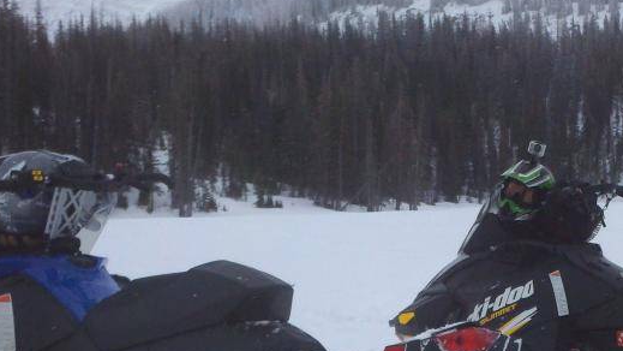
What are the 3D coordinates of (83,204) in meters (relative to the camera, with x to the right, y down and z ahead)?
(-0.86, 0.12, 3.86)

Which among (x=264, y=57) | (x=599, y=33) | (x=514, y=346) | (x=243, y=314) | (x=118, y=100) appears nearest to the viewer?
(x=243, y=314)

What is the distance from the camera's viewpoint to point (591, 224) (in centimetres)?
561

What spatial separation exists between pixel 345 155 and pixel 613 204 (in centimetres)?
2846

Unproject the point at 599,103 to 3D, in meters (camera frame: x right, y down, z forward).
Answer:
(19.32, -4.89, 63.56)

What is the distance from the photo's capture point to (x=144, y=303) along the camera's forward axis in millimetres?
3342

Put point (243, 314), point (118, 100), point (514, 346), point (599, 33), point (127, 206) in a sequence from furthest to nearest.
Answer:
1. point (599, 33)
2. point (118, 100)
3. point (127, 206)
4. point (514, 346)
5. point (243, 314)

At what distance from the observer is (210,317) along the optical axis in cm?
320

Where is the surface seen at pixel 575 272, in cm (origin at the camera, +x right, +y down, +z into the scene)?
(150, 54, 535)

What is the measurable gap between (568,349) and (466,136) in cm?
5388

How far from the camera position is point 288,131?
54.0 meters

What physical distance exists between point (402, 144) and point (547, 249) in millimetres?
47967

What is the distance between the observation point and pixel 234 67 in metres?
58.5

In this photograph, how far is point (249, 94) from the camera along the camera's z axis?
5729 cm

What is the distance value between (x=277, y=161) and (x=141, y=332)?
51126 mm

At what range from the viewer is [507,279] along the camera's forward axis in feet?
17.9

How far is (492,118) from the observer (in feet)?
199

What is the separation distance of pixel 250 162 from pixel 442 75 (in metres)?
15.7

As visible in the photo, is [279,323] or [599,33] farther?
[599,33]

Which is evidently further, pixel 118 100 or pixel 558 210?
pixel 118 100

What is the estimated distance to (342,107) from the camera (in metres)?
53.2

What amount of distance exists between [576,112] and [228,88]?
23725mm
